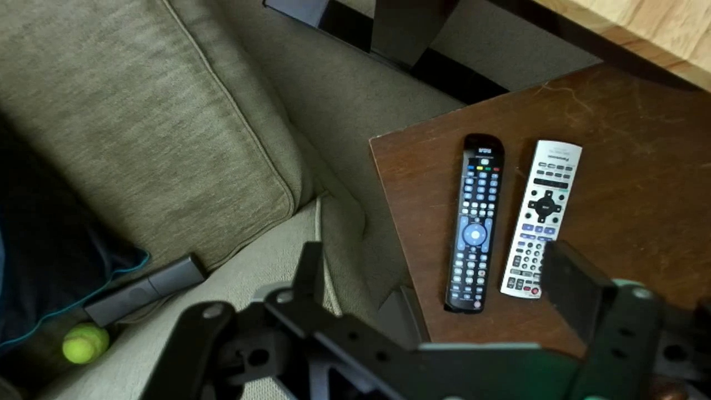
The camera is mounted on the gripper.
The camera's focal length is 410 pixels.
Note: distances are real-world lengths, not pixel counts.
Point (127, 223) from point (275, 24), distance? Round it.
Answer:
26 inches
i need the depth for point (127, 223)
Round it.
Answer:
25 inches
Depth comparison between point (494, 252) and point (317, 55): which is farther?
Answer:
point (317, 55)
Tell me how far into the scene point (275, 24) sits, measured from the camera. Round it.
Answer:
41 inches
